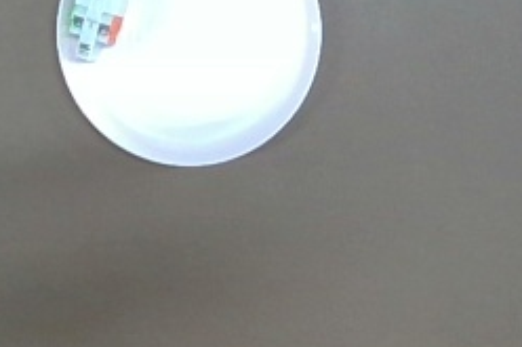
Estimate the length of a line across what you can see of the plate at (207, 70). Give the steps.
Real size ≈ 18.3 cm
Edges: (57, 32), (320, 32)
Size in the image = 320 − 57 = 263 px
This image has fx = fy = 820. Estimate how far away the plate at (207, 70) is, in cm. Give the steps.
Distance = focal length × real size / size in the image = 820 × 18.3 / 263 = 57.1 cm
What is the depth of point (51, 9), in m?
0.585
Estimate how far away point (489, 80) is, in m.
0.580
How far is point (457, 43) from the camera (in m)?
0.577
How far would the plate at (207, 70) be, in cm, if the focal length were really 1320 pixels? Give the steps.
Distance = focal length × real size / size in the image = 1320 × 18.3 / 263 = 91.8 cm
